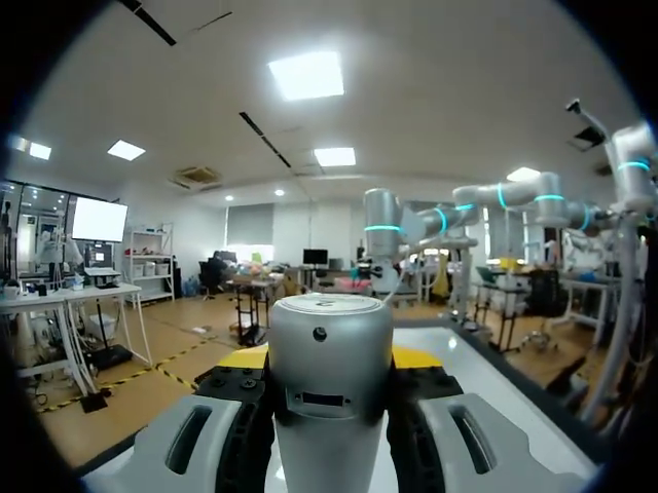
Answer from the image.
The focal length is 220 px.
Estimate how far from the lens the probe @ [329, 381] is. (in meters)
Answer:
0.07 m
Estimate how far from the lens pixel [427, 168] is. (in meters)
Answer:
3.49 m
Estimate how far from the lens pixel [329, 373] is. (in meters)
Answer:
0.07 m
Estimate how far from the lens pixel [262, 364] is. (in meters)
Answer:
0.08 m
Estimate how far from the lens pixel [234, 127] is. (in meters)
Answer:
2.23 m
